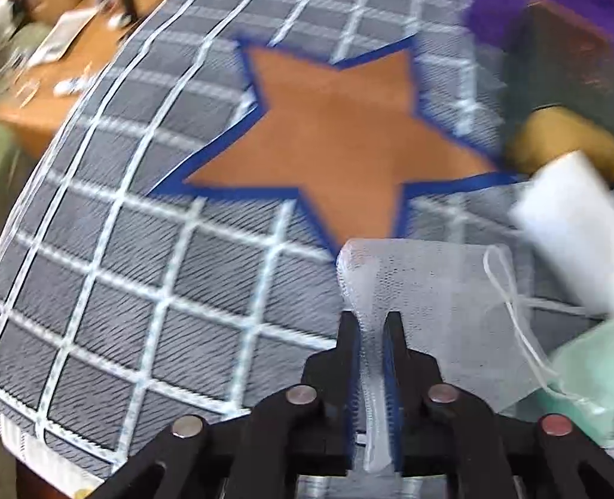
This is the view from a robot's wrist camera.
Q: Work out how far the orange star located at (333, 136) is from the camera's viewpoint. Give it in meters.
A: around 0.191 m
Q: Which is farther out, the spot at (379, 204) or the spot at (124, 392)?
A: the spot at (379, 204)
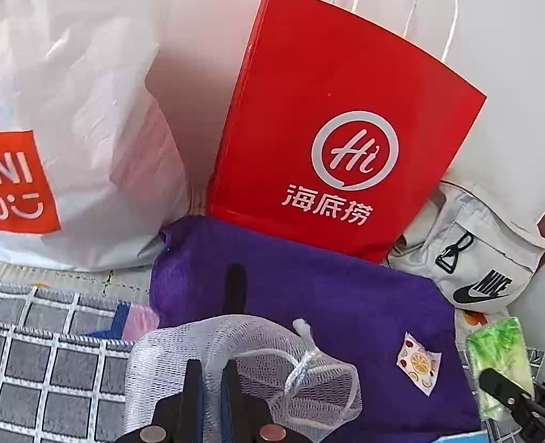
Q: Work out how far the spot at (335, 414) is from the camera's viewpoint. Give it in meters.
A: around 0.129 m
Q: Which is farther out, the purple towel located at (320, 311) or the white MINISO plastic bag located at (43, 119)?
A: the purple towel
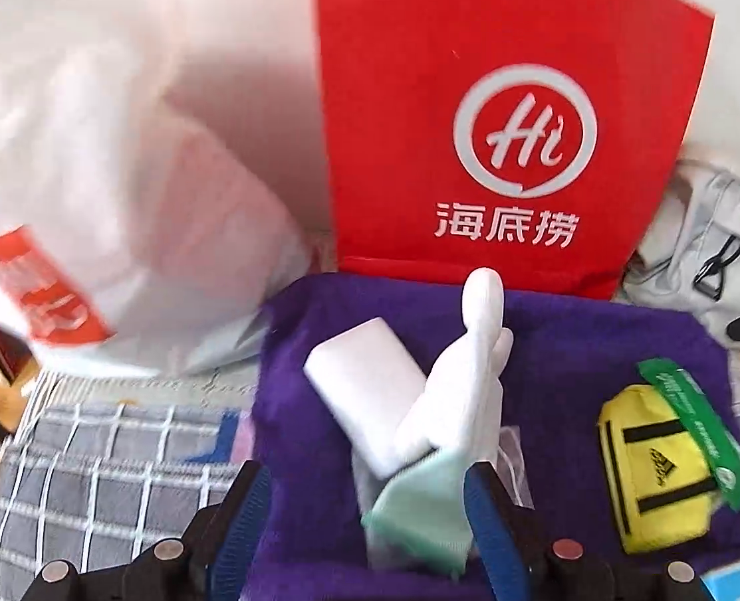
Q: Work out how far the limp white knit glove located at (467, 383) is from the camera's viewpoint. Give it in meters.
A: around 0.172 m
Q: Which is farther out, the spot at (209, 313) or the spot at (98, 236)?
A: the spot at (209, 313)
